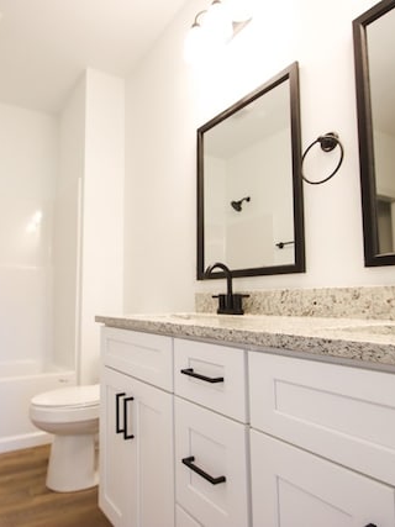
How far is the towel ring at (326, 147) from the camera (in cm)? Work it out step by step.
Edge pixels: (323, 134), (323, 184)
True span ≈ 17.1 cm
Span in pixels = 184 - 134 = 50 px
Focal length ≈ 360 px
Distance from the camera = focal length · true span / span in pixels = 360 · 17.1 / 50 = 123.1 cm
